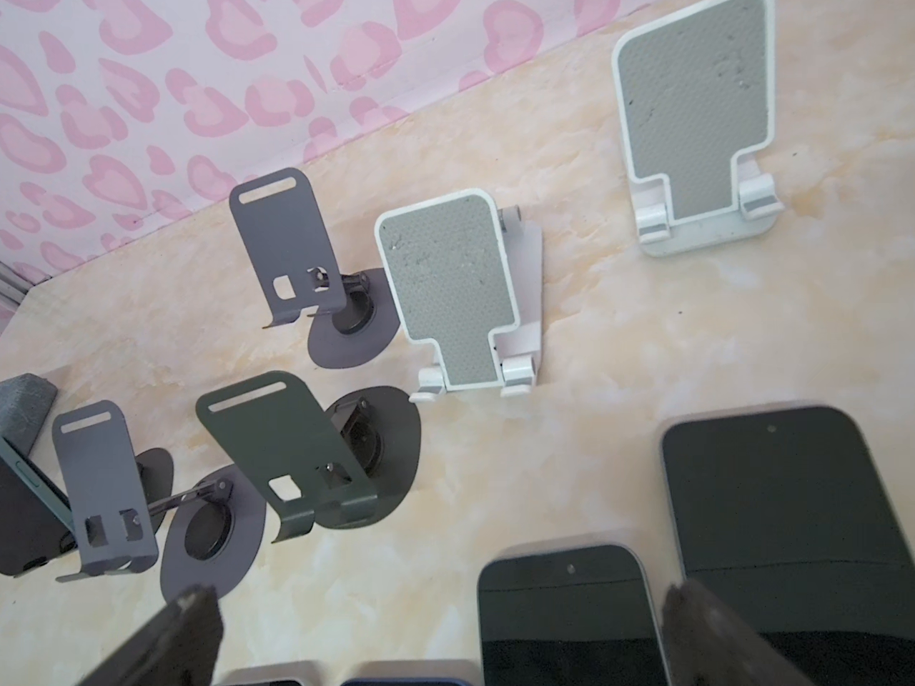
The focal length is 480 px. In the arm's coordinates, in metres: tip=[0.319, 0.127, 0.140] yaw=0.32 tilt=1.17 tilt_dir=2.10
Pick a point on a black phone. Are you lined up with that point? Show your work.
Black phone: pixel (577, 682)
Going straight down, the gripper lands at: (575, 667)
Offset right in the image ≈ 0.000 m
Offset up in the image ≈ -0.004 m
Image right, in the arm's axes = (cos(yaw), sin(yaw)) = (cos(0.32), sin(0.32)) = (0.949, 0.315)
Image up, in the arm's axes = (-sin(yaw), cos(yaw)) = (-0.315, 0.949)
Move = offset right × image right + offset up × image up = 0.000 × (0.949, 0.315) + (-0.004) × (-0.315, 0.949) = (0.001, -0.004) m
Goal = tip + move = (0.319, 0.127) + (0.001, -0.004) = (0.320, 0.123) m
Distance to move = √(0.001² + (-0.004)²) = 0.004 m
Lined up (within 0.02 m)? 0.004 < 0.02, so yes
